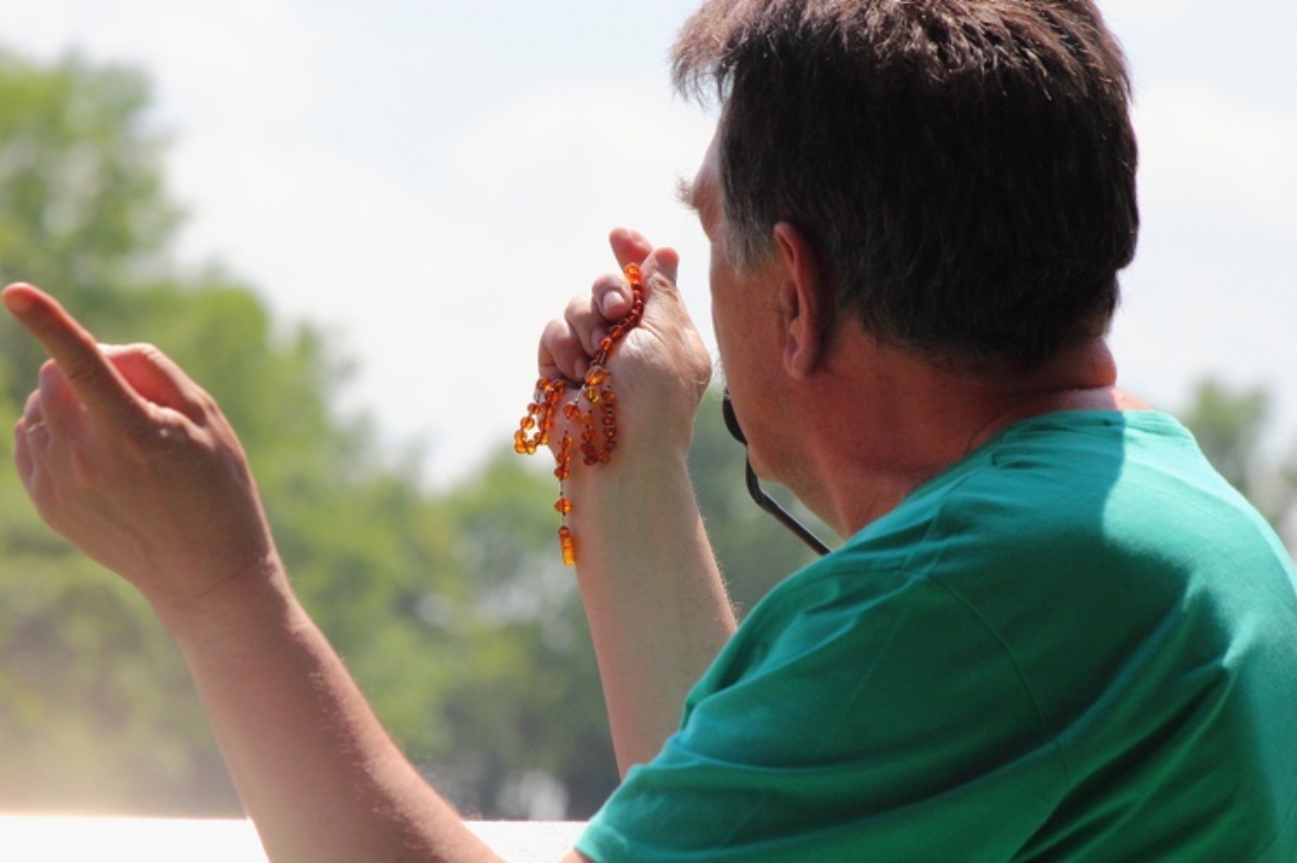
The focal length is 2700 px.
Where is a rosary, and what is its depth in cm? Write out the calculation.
Pixel: (580, 415)
Endpoints: (566, 564), (632, 263)
Span in pixels = sqrt((632 - 566)**2 + (564 - 263)**2) = 308 px
Actual span ~ 14.5 cm
Distance from the camera = focal length * actual span / span in pixels = 2700 * 14.5 / 308 = 127.1 cm
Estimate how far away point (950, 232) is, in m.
1.011
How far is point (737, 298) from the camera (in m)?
1.089
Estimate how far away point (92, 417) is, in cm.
98.3
